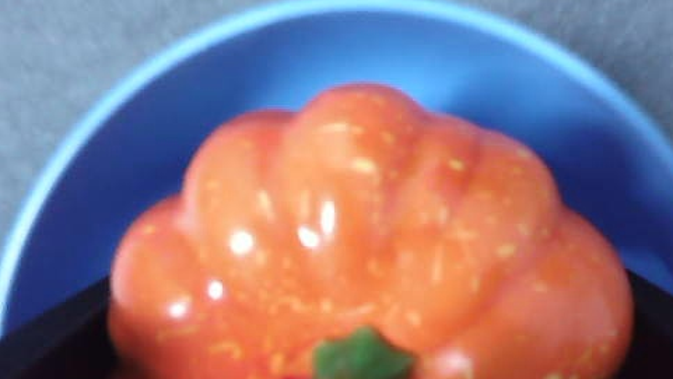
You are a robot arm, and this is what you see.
How far must the fingertips go to be at the bowl at 121,150? (in centimetres) No need to be exact. 6 cm
how much up/down does the arm need to go, in the tool frame, to face the pumpkin at 371,265 straight on
(in centimetres) No need to be exact. 3 cm up
